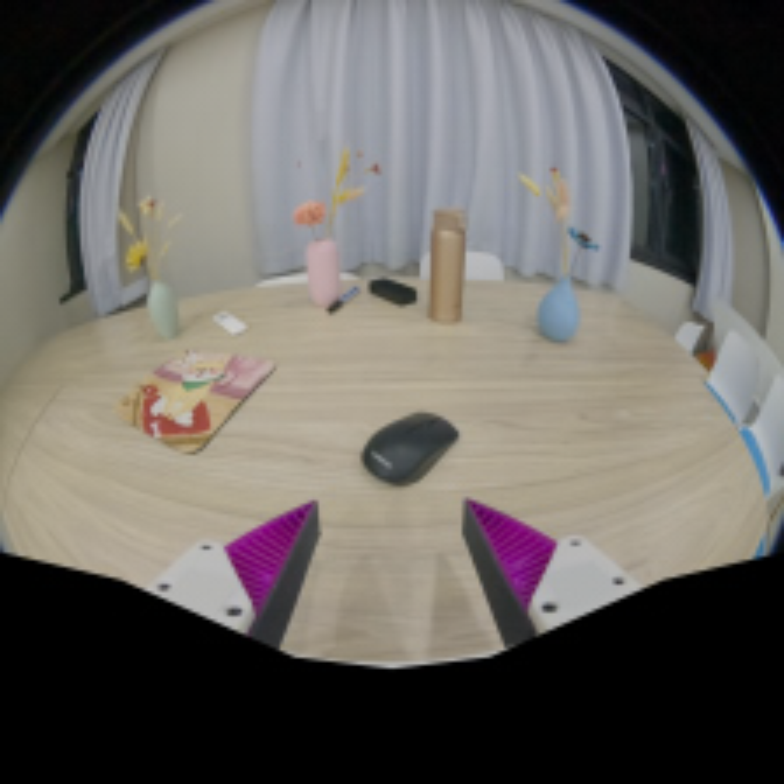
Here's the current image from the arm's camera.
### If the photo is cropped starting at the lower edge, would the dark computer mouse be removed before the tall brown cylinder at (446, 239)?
yes

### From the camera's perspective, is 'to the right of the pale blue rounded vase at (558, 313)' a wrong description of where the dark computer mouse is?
yes

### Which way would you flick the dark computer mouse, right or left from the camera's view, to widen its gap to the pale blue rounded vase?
left

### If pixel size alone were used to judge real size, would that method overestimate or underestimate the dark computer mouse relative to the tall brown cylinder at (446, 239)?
overestimate

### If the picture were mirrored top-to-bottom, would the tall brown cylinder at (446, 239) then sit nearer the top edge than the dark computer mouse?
no

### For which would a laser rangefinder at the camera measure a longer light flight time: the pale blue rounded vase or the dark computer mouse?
the pale blue rounded vase

